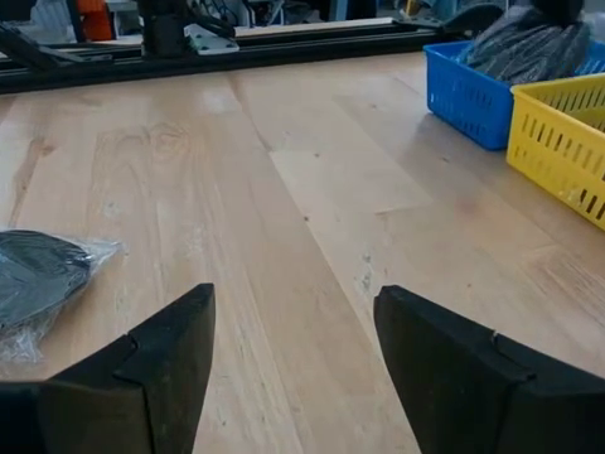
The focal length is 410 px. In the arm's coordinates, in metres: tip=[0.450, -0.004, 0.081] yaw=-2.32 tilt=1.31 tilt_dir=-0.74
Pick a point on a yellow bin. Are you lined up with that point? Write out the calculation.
Yellow bin: at (593, 107)
Going straight down, the gripper lands at: (292, 443)
Gap right in the picture ≈ 0.245 m
Gap up in the picture ≈ 0.230 m
Picture right, in the arm's axes = (cos(yaw), sin(yaw)) = (cos(-2.32), sin(-2.32)) = (-0.681, -0.732)
Picture up, in the arm's axes = (-sin(yaw), cos(yaw)) = (0.732, -0.681)
Move = gap right * picture right + gap up * picture up = 0.245 * (-0.681, -0.732) + 0.230 * (0.732, -0.681) = (0.002, -0.336) m
New position = tip + move = (0.450, -0.004) + (0.002, -0.336) = (0.452, -0.340) m
Distance to move = sqrt(0.002^2 + (-0.336)^2) = 0.336 m
Lined up (within 0.02 m)? 0.336 >= 0.02, so no
